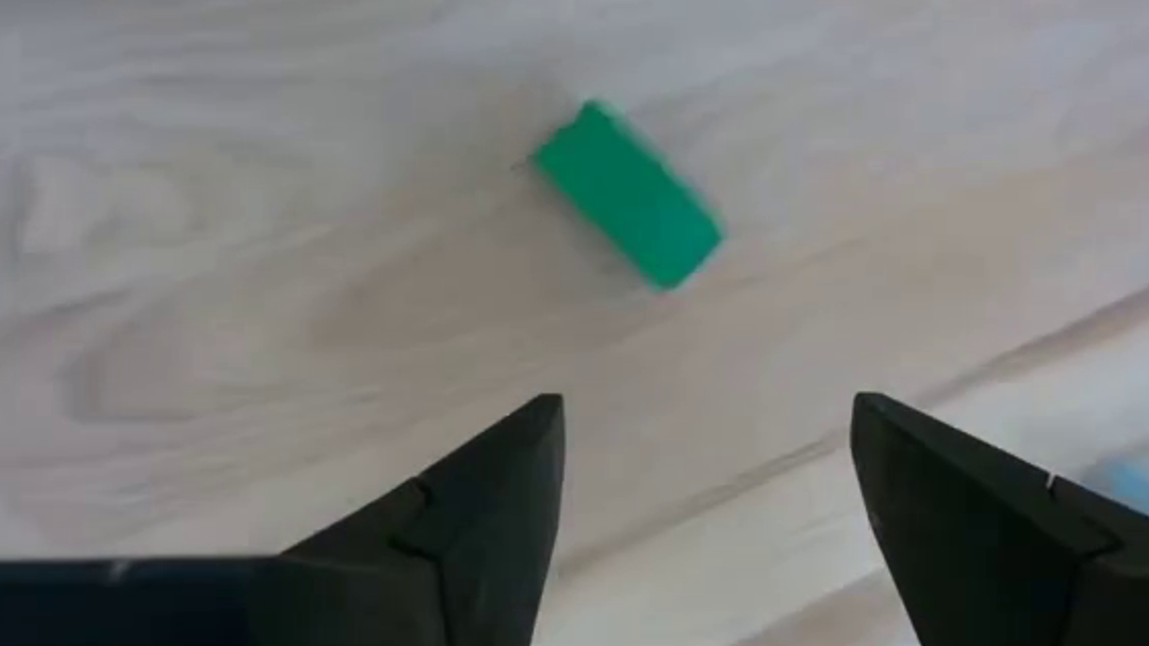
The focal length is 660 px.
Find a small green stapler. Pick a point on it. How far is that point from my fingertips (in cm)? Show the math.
Where the fingertips would meet: pixel (706, 416), depth ≈ 11.0 cm
Small green stapler: pixel (624, 223), depth ≈ 14.3 cm
Forward = object depth − fingertip depth = 14.3 − 11.0 = 3.3 cm
Right of the fingertips ≈ -1.5 cm
Down from the fingertips ≈ -3.6 cm
Total distance = √(forward² + right² + down²) = √(3.3² + (-1.5)² + (-3.6)²) = 5.1 cm
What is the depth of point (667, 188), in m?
0.143
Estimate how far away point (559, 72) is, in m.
0.135
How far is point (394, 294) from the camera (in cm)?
13.5
